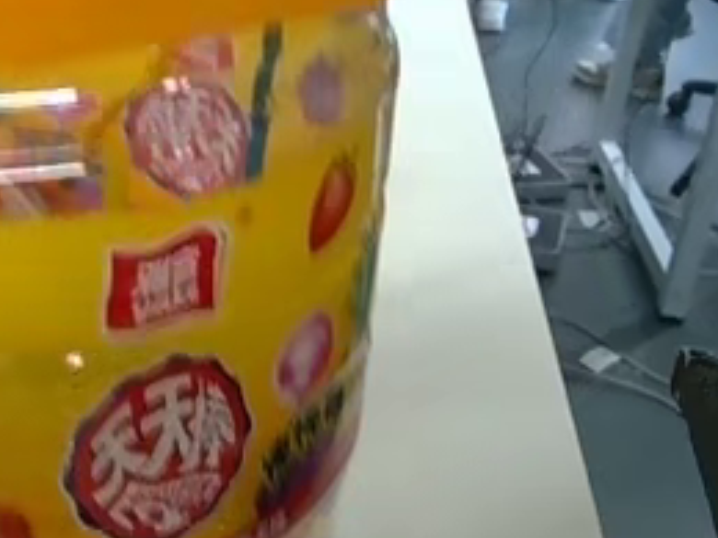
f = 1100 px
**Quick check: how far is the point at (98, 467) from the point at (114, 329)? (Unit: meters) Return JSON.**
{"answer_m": 0.020}

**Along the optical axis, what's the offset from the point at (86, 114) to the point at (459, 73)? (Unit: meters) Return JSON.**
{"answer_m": 0.497}

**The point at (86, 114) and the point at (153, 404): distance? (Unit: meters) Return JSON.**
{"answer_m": 0.039}

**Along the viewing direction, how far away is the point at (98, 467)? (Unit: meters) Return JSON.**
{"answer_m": 0.135}

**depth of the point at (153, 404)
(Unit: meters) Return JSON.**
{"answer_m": 0.135}

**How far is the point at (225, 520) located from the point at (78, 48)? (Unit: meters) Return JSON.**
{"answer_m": 0.069}

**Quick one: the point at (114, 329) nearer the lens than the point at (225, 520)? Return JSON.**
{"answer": true}

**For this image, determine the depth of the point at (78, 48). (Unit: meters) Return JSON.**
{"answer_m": 0.113}

